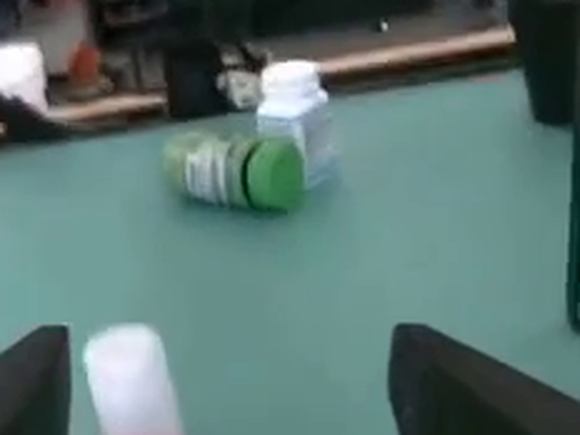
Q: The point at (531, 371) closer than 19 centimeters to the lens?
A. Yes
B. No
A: B
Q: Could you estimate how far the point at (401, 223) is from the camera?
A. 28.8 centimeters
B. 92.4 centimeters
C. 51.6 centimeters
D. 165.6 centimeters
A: C
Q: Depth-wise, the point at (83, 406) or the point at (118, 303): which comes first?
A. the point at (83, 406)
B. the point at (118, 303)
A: A
